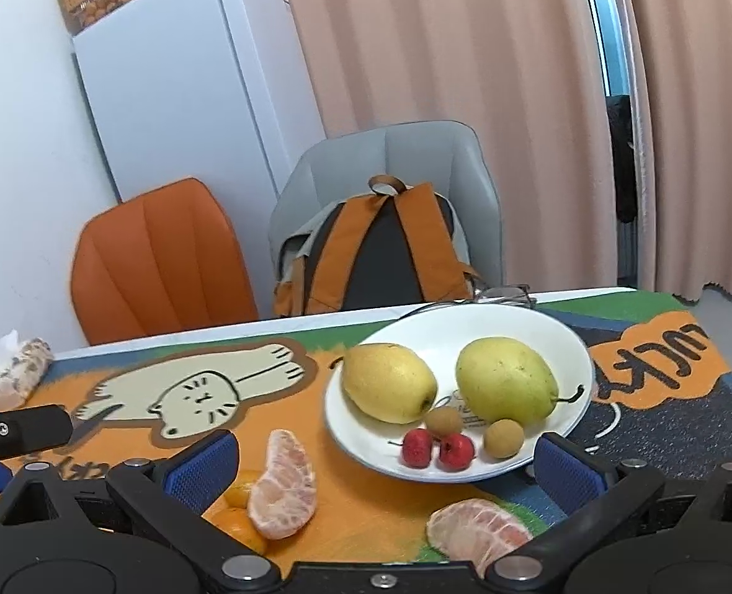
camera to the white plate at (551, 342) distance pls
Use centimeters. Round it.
36 cm

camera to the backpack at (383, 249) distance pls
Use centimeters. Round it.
77 cm

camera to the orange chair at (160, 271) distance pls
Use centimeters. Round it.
114 cm

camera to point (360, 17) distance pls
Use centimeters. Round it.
131 cm

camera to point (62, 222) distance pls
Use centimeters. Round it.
103 cm

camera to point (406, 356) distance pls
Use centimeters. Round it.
34 cm

